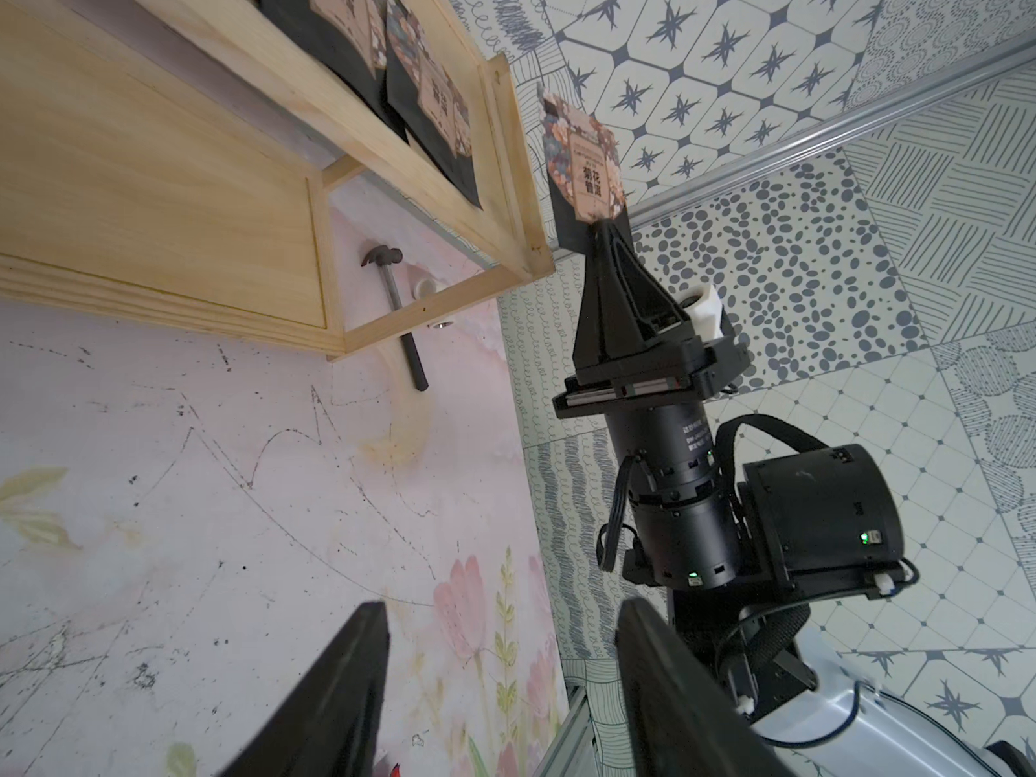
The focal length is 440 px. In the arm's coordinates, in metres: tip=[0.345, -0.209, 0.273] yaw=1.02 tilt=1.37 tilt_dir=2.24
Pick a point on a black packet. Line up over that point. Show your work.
Black packet: at (324, 25)
Where the gripper would land: (11, 700)
Offset right in the image: about -0.086 m, ignoring height (the point only appears right of the landing spot because of the viewpoint)
Offset up in the image: about 0.174 m
Image right, in the arm's axes = (cos(yaw), sin(yaw)) = (cos(1.02), sin(1.02)) = (0.523, 0.852)
Image up, in the arm's axes = (-sin(yaw), cos(yaw)) = (-0.852, 0.523)
Move = offset right * image right + offset up * image up = -0.086 * (0.523, 0.852) + 0.174 * (-0.852, 0.523) = (-0.193, 0.018) m
Goal = tip + move = (0.345, -0.209) + (-0.193, 0.018) = (0.152, -0.191) m
Length of the move = sqrt((-0.193)^2 + 0.018^2) = 0.194 m
Lined up already (within 0.02 m)? 0.194 >= 0.02, so no
